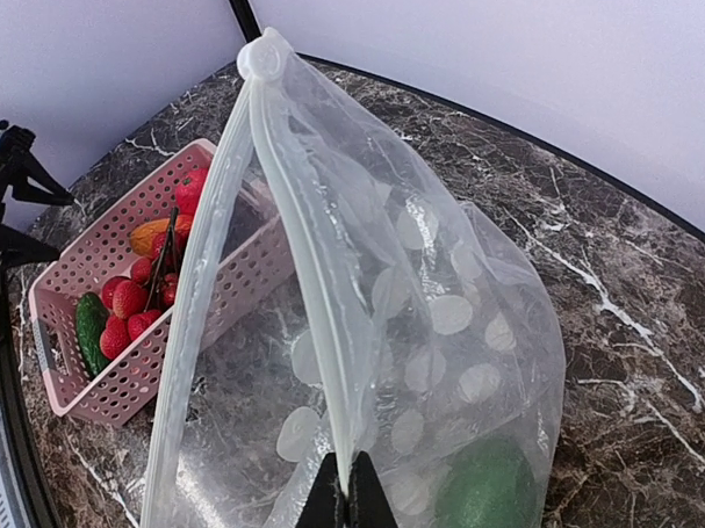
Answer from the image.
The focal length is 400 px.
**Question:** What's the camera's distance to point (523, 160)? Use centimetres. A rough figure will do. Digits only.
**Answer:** 43

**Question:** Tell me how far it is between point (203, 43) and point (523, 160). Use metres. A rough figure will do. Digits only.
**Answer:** 0.71

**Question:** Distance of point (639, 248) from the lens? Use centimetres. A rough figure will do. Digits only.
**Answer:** 33

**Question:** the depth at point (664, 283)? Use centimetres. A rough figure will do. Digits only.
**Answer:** 30

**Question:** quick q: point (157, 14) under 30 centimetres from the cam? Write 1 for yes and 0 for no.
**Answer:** 0

